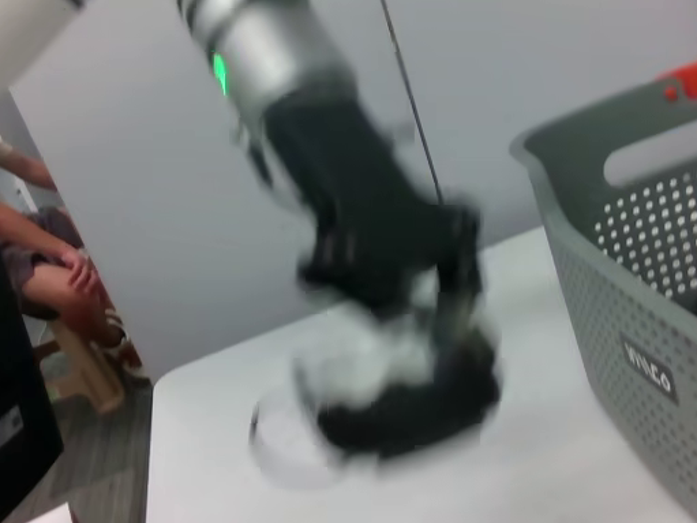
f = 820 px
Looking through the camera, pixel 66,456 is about 215.0 cm away.
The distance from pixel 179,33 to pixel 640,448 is 58.4 cm.
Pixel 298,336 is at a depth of 82.9 cm.
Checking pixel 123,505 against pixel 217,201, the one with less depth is pixel 217,201.
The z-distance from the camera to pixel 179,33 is 83.1 cm.
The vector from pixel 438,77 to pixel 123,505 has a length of 136.8 cm.
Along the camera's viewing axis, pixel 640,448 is 50.8 cm out.
